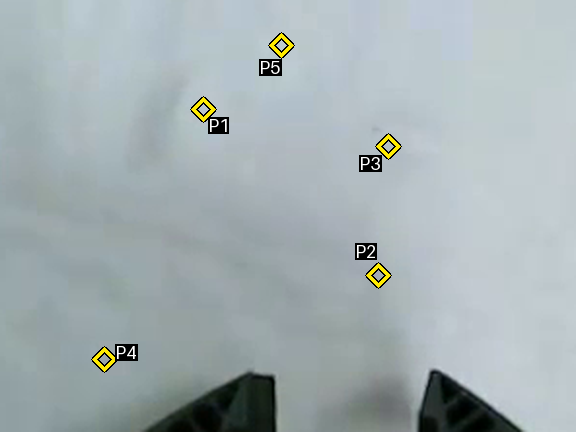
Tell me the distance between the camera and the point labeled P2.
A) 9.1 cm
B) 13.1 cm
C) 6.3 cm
B
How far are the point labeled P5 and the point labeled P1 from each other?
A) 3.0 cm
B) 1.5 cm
B
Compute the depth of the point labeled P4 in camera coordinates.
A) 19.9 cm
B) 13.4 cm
B
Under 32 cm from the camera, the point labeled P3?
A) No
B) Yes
B
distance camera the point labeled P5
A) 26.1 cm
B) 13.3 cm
B
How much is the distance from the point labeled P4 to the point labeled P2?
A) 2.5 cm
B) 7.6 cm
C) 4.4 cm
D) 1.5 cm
C
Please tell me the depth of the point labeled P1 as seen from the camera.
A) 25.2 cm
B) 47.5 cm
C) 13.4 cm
C
